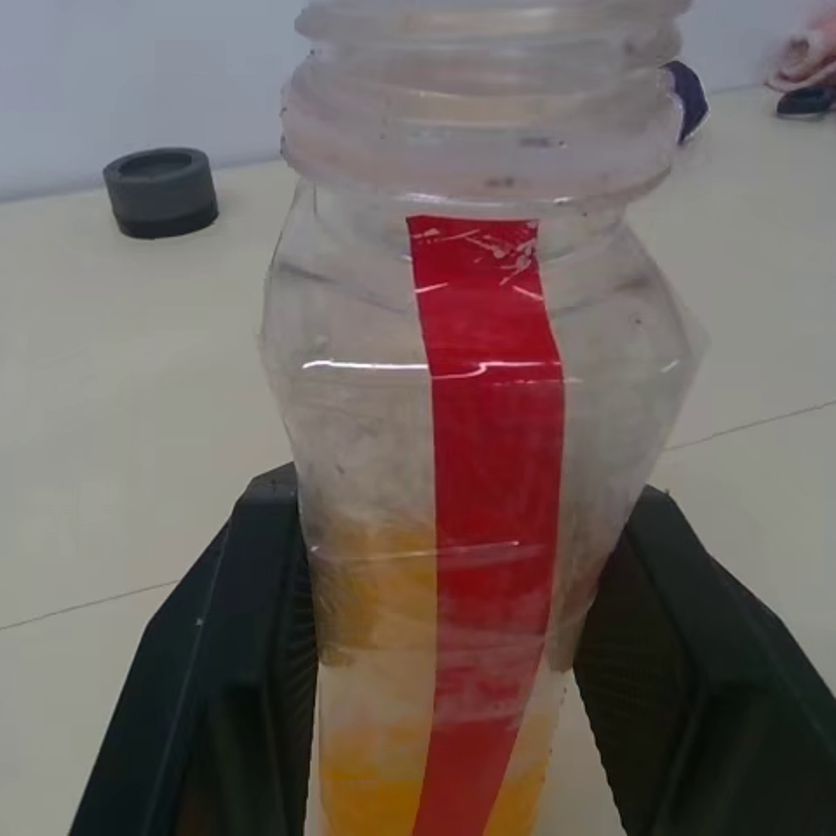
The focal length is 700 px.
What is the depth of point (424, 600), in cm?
6.7
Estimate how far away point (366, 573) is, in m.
0.07
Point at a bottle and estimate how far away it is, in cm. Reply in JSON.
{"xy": [479, 356], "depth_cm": 6.1}
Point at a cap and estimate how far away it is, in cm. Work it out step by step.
Location: (159, 190)
Edges: (113, 203), (213, 182)
Apparent size = √((213 − 113)² + (203 − 182)²) = 102 px
True size ≈ 6.4 cm
Distance from the camera = focal length × true size / apparent size = 700 × 6.4 / 102 = 43.9 cm
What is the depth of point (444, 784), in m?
0.08
